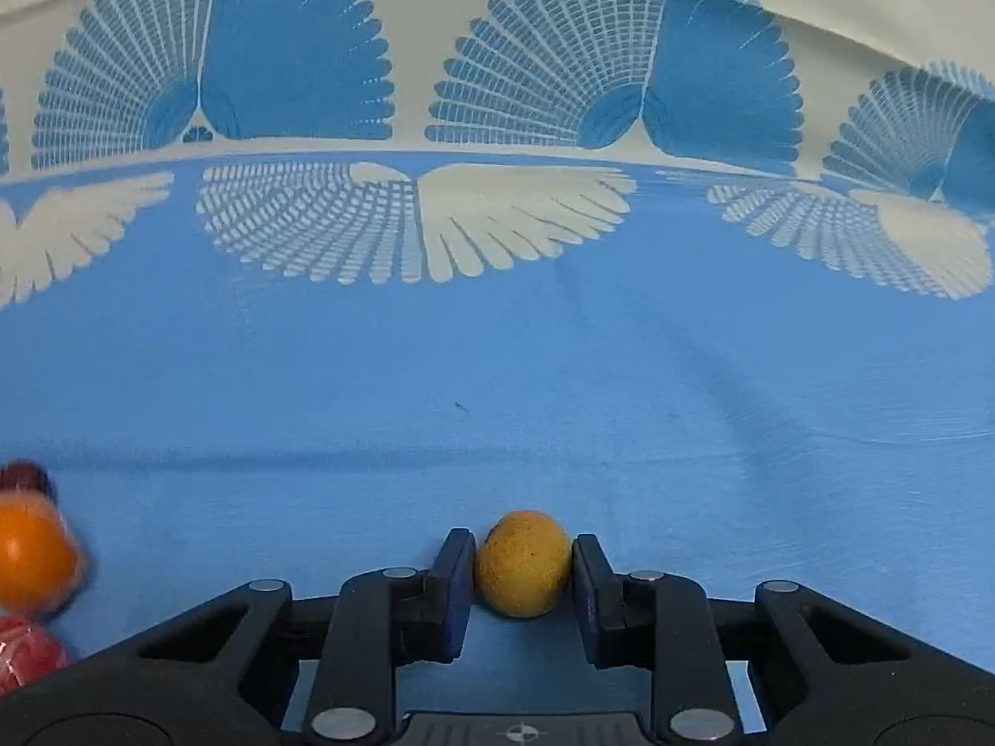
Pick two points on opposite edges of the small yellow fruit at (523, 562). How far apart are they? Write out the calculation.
Actual span: about 2.5 cm
Endpoints: (518, 619), (528, 510)
Span in pixels = sqrt((528 - 518)^2 + (619 - 510)^2) = 109 px
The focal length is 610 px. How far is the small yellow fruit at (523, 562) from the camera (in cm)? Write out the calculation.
Distance = focal length * actual span / span in pixels = 610 * 2.5 / 109 = 14.0 cm
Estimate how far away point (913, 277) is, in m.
0.30
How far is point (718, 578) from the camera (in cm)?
15.8
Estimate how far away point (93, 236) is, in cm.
29.2
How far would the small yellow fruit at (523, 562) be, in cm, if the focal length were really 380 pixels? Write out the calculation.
Distance = focal length * actual span / span in pixels = 380 * 2.5 / 109 = 8.7 cm
